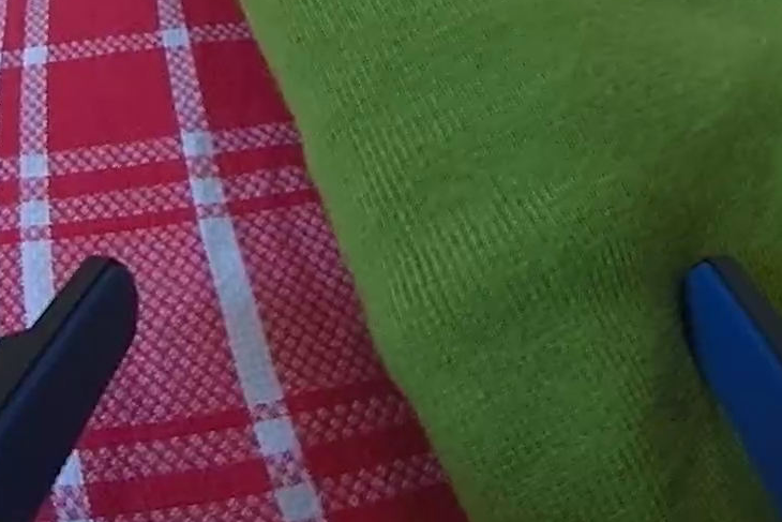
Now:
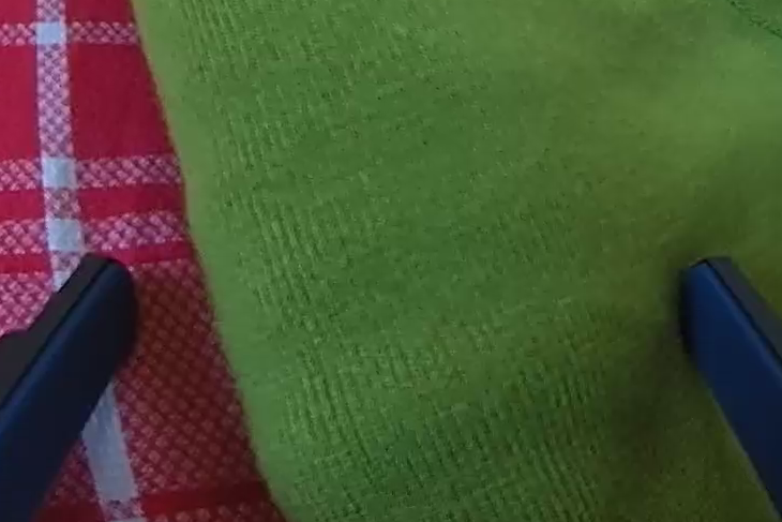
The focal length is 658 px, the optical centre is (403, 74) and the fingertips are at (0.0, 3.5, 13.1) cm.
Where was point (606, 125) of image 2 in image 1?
[643, 69]
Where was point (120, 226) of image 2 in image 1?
[254, 180]
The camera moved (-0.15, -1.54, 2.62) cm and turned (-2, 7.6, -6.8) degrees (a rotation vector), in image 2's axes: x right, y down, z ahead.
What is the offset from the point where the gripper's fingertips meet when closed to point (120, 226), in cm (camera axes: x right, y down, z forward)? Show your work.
Same point in image 1: (254, 180)
Lens distortion: too large to triangulate
Estimated depth ~ 11.7 cm
Right of the camera ~ -5.5 cm
Down from the camera ~ 3.0 cm
From the fingertips = (right, down, depth) - fingertips = (-5.5, 3.0, 11.7) - (0.0, 3.5, 13.1) = (-5.5, -0.5, -1.4) cm
Between the fingers? no
